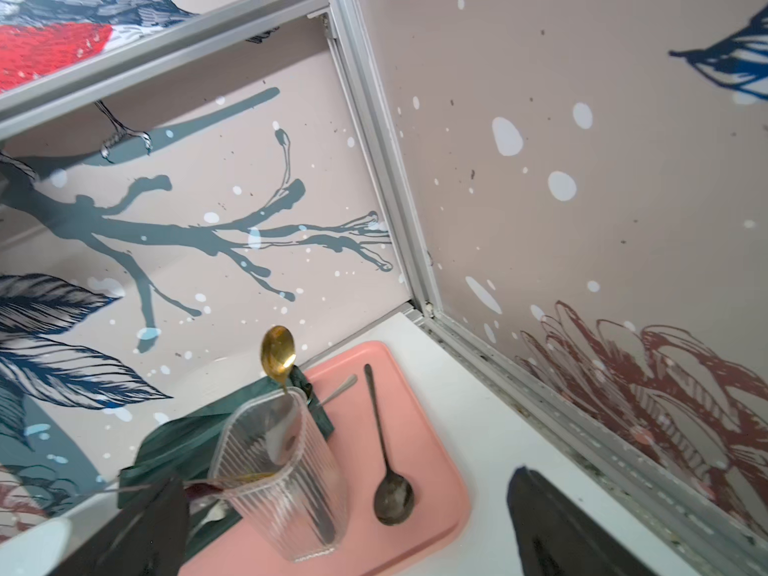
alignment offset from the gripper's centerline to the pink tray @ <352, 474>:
right by 3 mm; down by 221 mm
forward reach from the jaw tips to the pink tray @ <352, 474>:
171 mm
